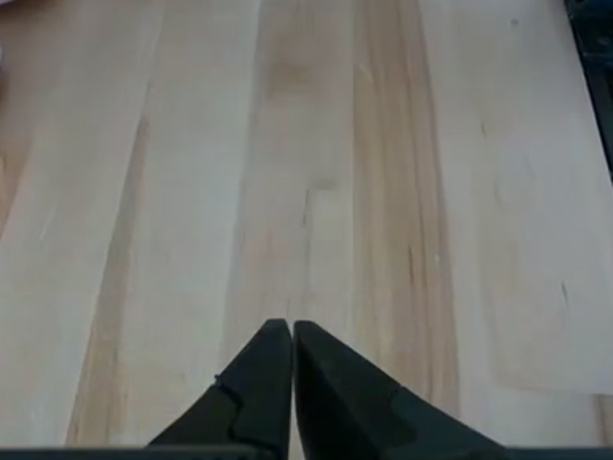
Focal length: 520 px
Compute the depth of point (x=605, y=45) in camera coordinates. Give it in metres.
about 0.234 metres
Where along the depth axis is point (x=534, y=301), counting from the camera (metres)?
about 0.179 metres
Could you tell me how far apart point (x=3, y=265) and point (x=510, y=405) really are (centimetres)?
about 17.5 centimetres
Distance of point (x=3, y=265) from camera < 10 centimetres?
no
